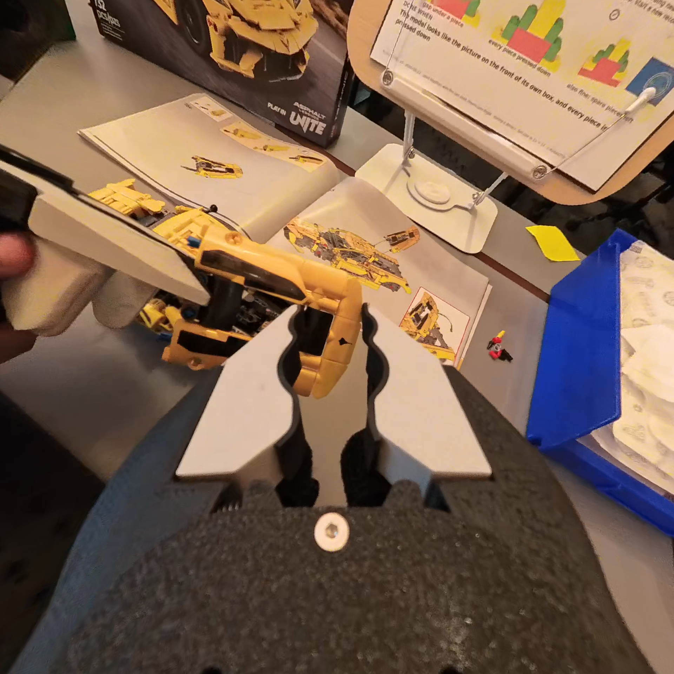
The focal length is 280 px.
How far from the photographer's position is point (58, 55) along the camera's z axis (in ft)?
1.294

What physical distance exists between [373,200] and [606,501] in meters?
0.432

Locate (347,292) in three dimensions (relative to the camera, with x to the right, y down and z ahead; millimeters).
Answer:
(6, -23, 149)

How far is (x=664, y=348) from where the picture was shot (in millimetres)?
278

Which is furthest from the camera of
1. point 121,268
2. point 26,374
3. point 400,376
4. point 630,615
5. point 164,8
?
point 164,8

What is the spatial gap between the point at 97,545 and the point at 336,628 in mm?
45

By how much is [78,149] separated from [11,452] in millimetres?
340

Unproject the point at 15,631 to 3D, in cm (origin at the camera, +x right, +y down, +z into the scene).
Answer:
(-16.6, 15.3, 14.6)

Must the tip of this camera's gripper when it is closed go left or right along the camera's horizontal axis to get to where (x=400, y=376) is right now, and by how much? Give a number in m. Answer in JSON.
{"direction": "right", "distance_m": 0.021}

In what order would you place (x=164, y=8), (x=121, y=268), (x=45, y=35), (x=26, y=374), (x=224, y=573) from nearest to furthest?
(x=224, y=573) < (x=121, y=268) < (x=45, y=35) < (x=26, y=374) < (x=164, y=8)

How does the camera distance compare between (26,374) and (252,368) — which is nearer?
(252,368)

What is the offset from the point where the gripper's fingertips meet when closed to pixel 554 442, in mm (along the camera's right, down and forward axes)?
(198, 111, 105)

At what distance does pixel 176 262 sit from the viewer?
0.403 feet

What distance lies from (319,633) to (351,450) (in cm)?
22.1

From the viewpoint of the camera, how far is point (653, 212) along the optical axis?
1925mm

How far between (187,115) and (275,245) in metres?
0.266

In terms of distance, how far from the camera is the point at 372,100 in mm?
1812

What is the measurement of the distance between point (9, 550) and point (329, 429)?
0.207 m

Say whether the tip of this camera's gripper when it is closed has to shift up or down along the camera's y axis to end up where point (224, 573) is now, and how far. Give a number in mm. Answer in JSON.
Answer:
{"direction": "down", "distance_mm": 53}

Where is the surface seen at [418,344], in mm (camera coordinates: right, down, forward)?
(30, 3, 104)

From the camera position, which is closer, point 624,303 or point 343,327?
point 343,327

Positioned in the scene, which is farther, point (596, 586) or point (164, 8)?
point (164, 8)

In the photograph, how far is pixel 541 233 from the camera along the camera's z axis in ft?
1.619

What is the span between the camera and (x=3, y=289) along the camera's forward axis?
0.116 meters

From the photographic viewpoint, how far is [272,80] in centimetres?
40.0

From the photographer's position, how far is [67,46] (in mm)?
407

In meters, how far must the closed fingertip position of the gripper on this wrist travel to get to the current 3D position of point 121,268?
0.094
